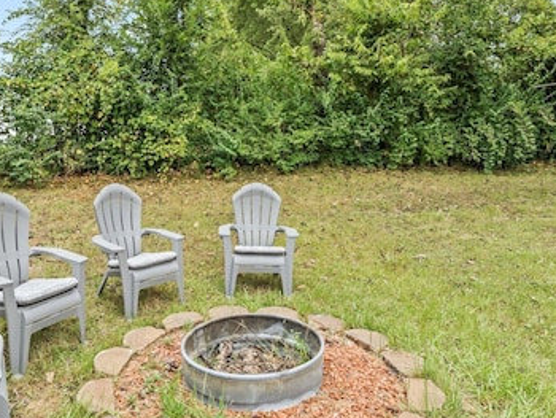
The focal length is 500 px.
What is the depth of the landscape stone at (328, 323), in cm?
320.0
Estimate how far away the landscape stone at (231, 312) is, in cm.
340.0
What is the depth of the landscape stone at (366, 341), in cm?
294.9
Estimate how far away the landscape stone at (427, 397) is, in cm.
240.8
